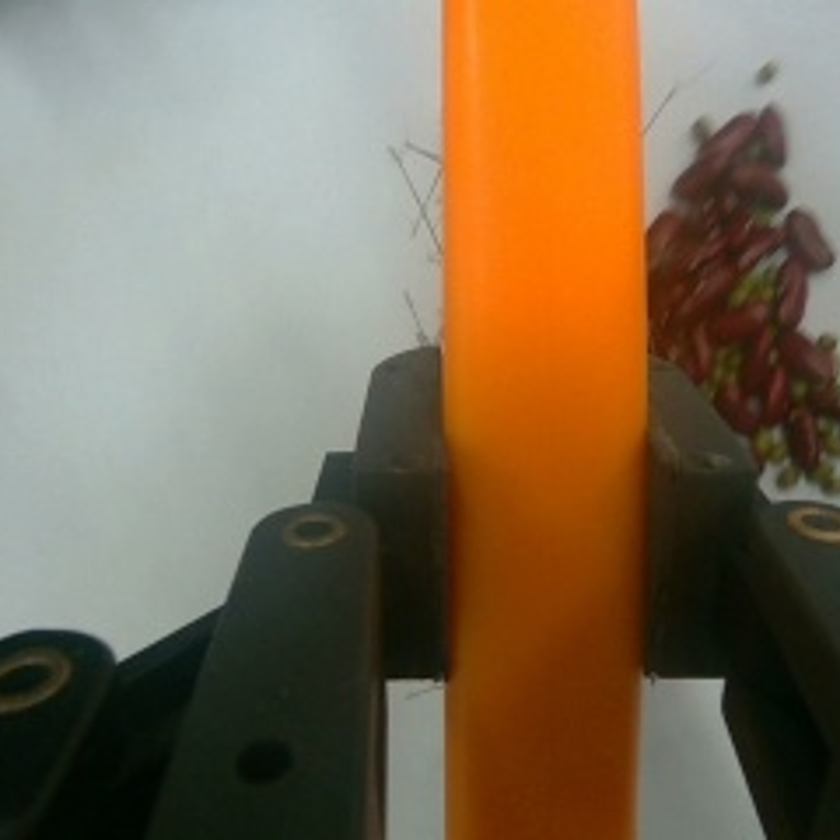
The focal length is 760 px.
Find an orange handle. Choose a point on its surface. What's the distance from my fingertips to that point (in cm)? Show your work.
Where the fingertips would meet: pixel (524, 464), depth: about 11.2 cm
Orange handle: pixel (544, 274), depth: about 8.0 cm
Forward = object depth - fingertip depth = 8.0 - 11.2 = -3.2 cm
Right of the fingertips: about 0.0 cm
Down from the fingertips: about -2.2 cm
Total distance = sqrt(forward^2 + right^2 + down^2) = sqrt((-3.2)^2 + 0.0^2 + (-2.2)^2) = 3.9 cm
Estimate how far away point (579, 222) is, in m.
0.080
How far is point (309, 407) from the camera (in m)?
0.209
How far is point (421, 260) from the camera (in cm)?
20.7
